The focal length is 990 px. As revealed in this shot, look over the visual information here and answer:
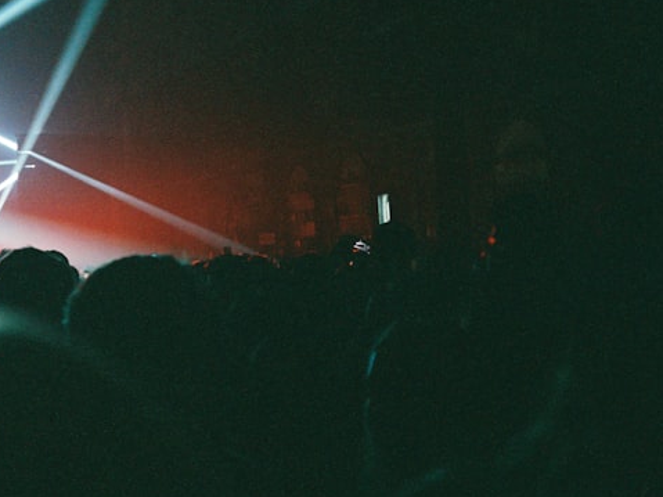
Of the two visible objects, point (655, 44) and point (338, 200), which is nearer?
point (655, 44)

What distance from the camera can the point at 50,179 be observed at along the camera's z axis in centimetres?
2354

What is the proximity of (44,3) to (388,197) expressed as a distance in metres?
9.15

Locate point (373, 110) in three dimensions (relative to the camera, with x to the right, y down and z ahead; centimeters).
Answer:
(54, -185, 1337)

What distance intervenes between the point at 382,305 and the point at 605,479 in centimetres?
145

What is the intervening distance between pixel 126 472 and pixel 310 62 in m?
13.7

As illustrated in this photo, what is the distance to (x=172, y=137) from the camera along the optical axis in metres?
20.4

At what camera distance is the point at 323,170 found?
49.5 feet

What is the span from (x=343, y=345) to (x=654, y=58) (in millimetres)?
4752

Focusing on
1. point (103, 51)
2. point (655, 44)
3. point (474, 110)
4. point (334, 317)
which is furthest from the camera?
point (103, 51)

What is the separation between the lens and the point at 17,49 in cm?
2025

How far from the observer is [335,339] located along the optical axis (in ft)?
14.5

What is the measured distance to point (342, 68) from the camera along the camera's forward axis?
46.3 ft

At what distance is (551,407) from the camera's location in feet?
11.3

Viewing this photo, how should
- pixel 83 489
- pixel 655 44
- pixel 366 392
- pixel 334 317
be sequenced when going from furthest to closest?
pixel 655 44
pixel 334 317
pixel 366 392
pixel 83 489

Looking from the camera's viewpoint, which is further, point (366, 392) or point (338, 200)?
point (338, 200)

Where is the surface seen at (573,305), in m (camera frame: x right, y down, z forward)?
(0.81, 0.19, 3.51)

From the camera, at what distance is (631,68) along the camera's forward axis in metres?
8.52

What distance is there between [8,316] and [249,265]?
3281 millimetres

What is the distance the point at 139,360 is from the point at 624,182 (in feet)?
23.4

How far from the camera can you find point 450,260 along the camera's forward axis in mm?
6373

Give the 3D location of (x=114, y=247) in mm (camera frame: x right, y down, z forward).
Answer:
(-5212, -26, 23470)

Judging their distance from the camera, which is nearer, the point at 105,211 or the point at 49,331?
the point at 49,331
